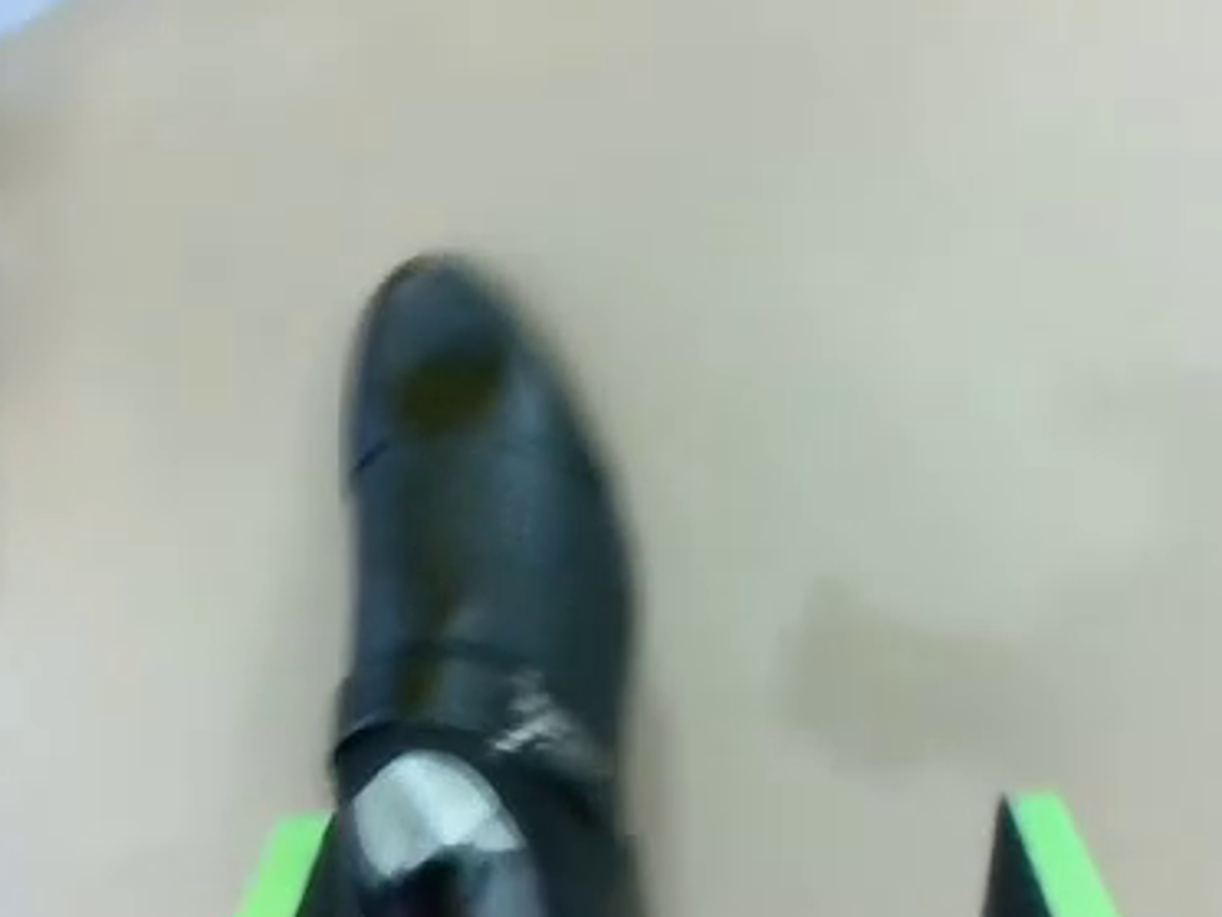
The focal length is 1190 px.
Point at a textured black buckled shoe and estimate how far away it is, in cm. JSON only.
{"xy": [481, 698], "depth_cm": 32.4}
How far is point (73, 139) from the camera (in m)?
0.467
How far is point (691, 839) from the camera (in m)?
0.385
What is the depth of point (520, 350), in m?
0.384
